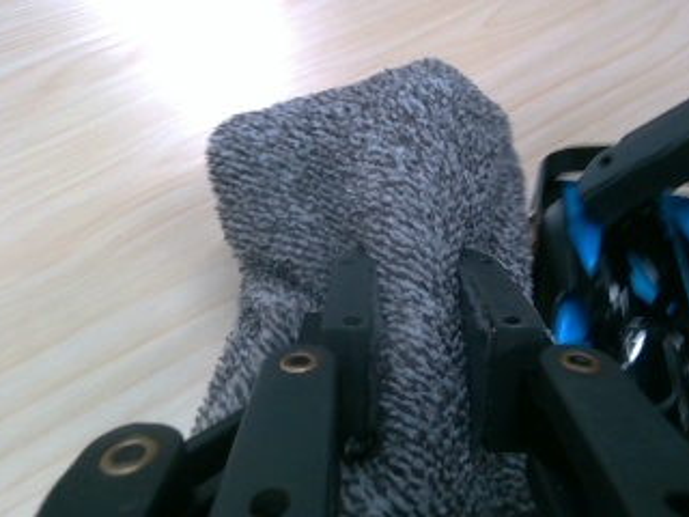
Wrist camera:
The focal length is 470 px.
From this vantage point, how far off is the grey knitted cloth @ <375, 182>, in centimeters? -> 9 cm
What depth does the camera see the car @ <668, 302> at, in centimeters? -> 11 cm
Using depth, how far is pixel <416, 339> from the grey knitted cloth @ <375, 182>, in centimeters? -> 3 cm
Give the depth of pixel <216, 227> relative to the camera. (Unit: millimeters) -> 159 mm
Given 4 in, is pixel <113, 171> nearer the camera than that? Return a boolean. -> false
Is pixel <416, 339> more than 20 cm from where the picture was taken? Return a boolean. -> false
